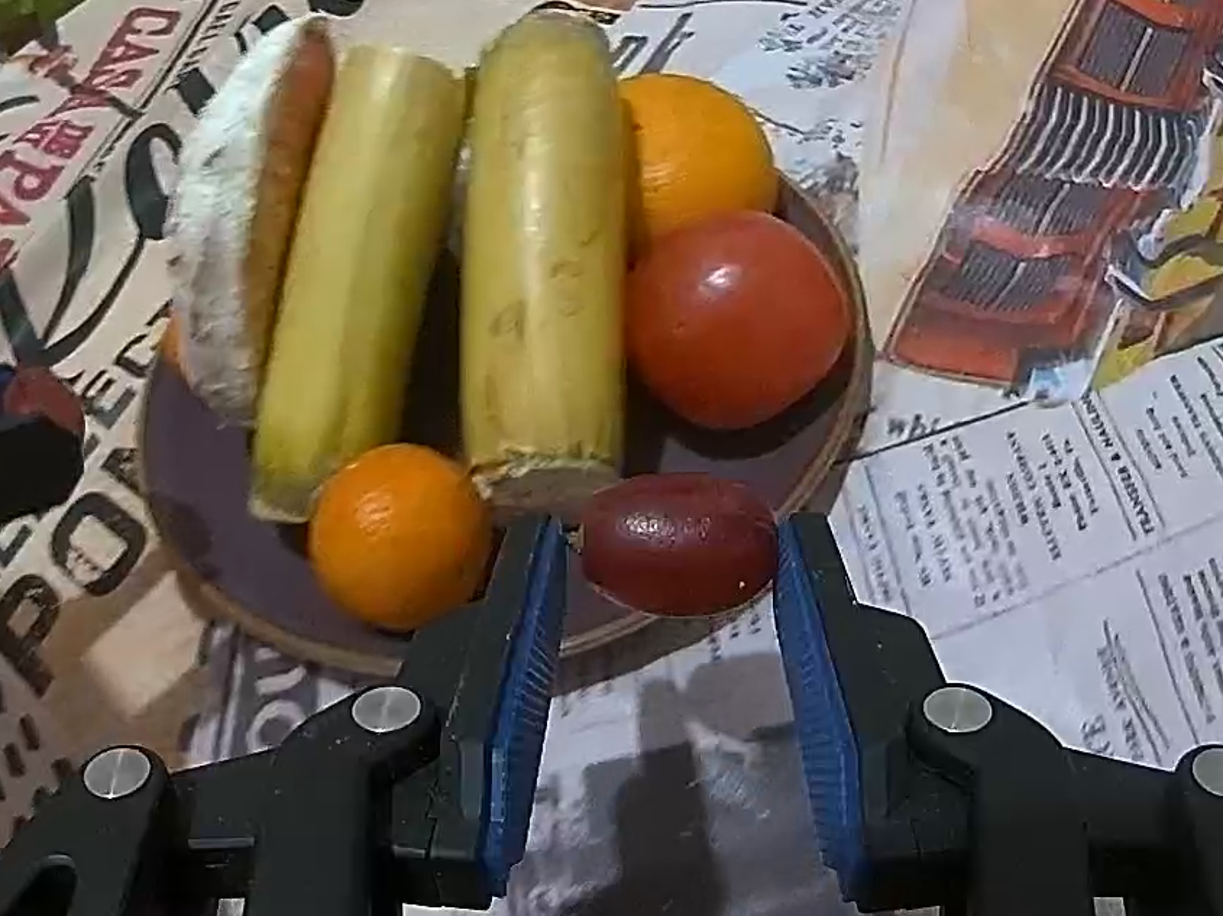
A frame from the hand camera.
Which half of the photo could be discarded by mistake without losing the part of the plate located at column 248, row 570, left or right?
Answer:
right
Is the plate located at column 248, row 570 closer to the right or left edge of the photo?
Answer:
left
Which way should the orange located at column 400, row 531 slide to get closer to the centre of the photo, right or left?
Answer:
right
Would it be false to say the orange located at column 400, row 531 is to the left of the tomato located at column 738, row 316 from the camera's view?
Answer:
no
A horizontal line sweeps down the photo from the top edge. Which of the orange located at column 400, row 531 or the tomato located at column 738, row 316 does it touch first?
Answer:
the tomato
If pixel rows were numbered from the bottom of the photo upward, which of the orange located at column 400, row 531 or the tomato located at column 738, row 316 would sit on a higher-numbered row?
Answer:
the tomato
